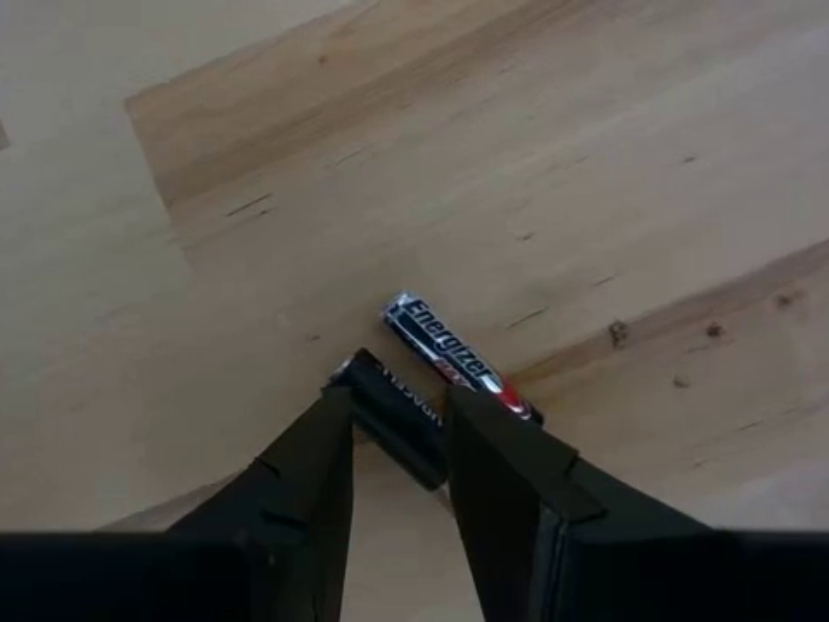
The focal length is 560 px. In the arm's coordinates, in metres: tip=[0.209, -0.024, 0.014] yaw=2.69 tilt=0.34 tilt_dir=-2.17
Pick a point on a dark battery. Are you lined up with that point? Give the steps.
Dark battery: at (391, 412)
Where the gripper would land: (381, 401)
Gap right in the picture ≈ 0.003 m
Gap up in the picture ≈ -0.003 m
Picture right, in the arm's axes = (cos(yaw), sin(yaw)) = (cos(2.69), sin(2.69)) = (-0.900, 0.436)
Picture up, in the arm's axes = (-sin(yaw), cos(yaw)) = (-0.436, -0.900)
Move = gap right × picture right + gap up × picture up = 0.003 × (-0.900, 0.436) + (-0.003) × (-0.436, -0.900) = (-0.001, 0.004) m
Goal = tip + move = (0.209, -0.024) + (-0.001, 0.004) = (0.208, -0.020) m
Length of the move = √((-0.001)² + 0.004²) = 0.004 m
Lined up (within 0.02 m)? 0.004 < 0.02, so yes
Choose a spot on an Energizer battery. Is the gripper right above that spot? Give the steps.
Energizer battery: at (463, 360)
Where the gripper would land: (381, 401)
Gap right in the picture ≈ 0.018 m
Gap up in the picture ≈ 0.009 m
Picture right, in the arm's axes = (cos(yaw), sin(yaw)) = (cos(2.69), sin(2.69)) = (-0.900, 0.436)
Picture up, in the arm's axes = (-sin(yaw), cos(yaw)) = (-0.436, -0.900)
Move = gap right × picture right + gap up × picture up = 0.018 × (-0.900, 0.436) + 0.009 × (-0.436, -0.900) = (-0.020, 0.000) m
Goal = tip + move = (0.209, -0.024) + (-0.020, 0.000) = (0.189, -0.024) m
Length of the move = √((-0.020)² + 0.000²) = 0.02000 m
Lined up (within 0.02 m)? 0.02000 ≥ 0.02, so no
